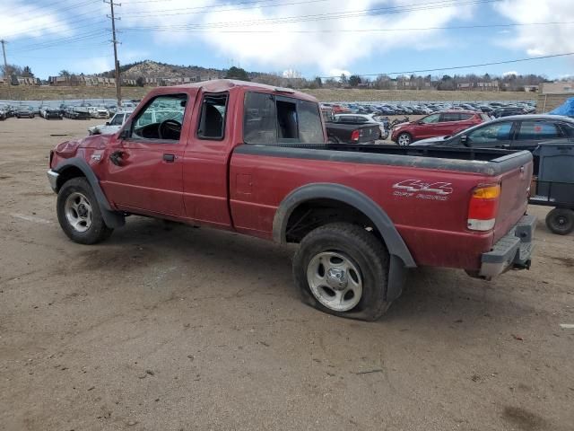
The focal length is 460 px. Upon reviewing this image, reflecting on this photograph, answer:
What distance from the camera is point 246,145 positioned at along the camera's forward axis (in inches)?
167

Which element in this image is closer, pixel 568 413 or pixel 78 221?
pixel 568 413

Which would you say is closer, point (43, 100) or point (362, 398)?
point (362, 398)

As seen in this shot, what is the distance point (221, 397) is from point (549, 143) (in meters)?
6.22

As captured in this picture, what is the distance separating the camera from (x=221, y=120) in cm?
450

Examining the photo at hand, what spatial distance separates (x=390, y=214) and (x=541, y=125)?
8.34 metres

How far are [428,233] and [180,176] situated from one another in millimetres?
2445

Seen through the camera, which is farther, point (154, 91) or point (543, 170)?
point (543, 170)

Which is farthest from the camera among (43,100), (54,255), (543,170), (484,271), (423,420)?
(43,100)

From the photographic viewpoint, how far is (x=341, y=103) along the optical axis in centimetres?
7481

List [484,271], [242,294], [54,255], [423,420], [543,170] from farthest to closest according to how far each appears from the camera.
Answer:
[543,170] → [54,255] → [242,294] → [484,271] → [423,420]

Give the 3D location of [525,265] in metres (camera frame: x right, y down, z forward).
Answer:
(1.94, 0.41, 3.77)

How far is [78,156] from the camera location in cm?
549

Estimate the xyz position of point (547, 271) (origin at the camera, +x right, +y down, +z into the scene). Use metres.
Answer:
(2.89, 0.62, 5.12)

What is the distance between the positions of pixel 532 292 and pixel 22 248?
5.76 metres

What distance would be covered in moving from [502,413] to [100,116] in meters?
55.5

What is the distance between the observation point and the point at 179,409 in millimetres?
2730

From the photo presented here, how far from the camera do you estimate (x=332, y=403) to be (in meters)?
2.80

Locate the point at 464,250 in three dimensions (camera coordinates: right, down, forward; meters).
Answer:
(1.24, 0.24, 3.25)

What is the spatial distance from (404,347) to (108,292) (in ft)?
9.00

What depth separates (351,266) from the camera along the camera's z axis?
12.4 feet

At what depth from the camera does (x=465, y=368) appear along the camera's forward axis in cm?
320

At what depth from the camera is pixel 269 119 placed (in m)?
4.72
